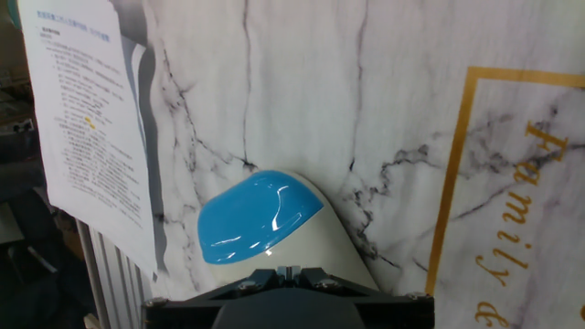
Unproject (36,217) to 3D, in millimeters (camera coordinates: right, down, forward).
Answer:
(-1443, 319, 2311)

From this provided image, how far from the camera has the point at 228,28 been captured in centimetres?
28.7

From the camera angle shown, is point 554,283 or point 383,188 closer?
point 554,283

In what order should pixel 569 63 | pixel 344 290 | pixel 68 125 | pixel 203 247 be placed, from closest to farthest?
pixel 344 290
pixel 569 63
pixel 203 247
pixel 68 125

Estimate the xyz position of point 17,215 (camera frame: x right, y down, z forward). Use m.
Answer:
(-1.519, 0.299, 2.269)

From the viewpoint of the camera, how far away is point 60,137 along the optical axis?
51.0cm

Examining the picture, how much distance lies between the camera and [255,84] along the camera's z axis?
289 millimetres

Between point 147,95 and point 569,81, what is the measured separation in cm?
31.7

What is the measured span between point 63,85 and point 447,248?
43.7cm

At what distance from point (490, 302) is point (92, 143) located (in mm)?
433

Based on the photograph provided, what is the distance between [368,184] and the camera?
10.24 inches

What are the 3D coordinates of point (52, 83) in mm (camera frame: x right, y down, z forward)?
(-279, -88, 477)

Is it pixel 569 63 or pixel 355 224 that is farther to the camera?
pixel 355 224

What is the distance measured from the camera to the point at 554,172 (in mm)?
192

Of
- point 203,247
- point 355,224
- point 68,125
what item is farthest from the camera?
point 68,125

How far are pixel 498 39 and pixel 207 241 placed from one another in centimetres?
25.5

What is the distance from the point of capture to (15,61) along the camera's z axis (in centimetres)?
165.8

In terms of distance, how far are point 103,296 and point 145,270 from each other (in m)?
0.206

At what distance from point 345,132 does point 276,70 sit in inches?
2.48

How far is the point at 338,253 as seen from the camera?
0.889 ft

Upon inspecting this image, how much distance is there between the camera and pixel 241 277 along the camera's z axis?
32.4 centimetres

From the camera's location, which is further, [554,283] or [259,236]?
[259,236]

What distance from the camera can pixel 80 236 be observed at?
0.599 m
